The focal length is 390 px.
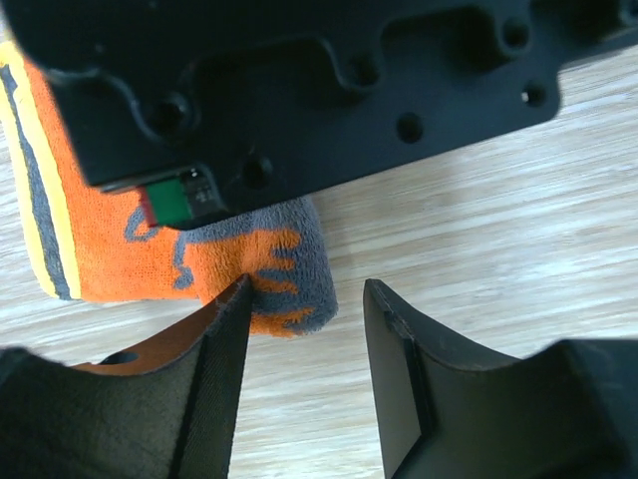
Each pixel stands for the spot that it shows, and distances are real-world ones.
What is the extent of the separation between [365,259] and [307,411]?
0.270 ft

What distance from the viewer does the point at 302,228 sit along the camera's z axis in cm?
13.3

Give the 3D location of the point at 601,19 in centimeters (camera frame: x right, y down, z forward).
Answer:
(3.8, -3.0, 5.2)

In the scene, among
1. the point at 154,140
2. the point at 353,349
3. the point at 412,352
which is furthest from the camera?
the point at 353,349

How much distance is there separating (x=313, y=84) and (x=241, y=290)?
0.102 meters

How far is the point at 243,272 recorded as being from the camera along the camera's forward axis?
142mm

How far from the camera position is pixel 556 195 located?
158mm

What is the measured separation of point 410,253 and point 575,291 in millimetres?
71

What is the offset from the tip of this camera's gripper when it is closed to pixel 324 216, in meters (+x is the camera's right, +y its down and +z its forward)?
(0.005, -0.029, 0.022)

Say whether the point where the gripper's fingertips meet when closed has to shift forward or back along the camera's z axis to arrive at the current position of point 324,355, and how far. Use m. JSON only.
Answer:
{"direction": "forward", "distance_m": 0.036}

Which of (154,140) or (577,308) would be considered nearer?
(154,140)

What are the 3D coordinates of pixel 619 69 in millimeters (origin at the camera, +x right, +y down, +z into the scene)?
(113, -65, 146)

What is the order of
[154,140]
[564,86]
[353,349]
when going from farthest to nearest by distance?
[353,349] → [564,86] → [154,140]

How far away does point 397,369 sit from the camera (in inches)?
3.78

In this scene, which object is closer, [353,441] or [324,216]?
[324,216]

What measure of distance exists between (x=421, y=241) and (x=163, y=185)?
137mm

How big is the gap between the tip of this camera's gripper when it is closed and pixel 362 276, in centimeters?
3.4

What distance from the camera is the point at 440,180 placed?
6.39 inches

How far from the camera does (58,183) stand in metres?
0.159

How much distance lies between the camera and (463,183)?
0.530 feet

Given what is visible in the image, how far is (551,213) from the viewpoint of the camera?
6.26 inches

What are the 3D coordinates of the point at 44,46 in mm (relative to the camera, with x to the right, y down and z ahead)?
(-24, -17, 34)

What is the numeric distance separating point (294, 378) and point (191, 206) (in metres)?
0.159

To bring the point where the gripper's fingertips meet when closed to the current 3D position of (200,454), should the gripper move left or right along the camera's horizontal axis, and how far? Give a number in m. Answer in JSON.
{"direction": "left", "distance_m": 0.022}

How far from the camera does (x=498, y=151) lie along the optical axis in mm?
157

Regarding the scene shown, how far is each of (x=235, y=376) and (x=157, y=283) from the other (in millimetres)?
63
